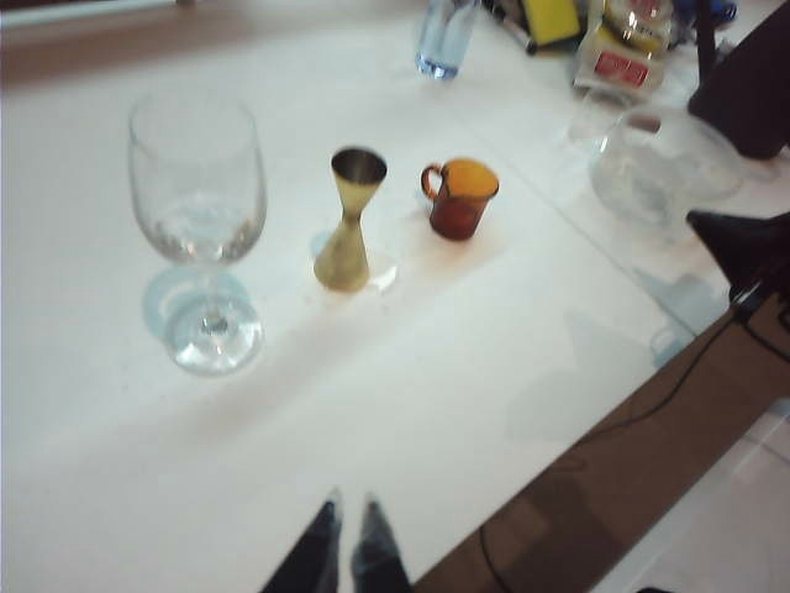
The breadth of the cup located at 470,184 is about 2.4 in.
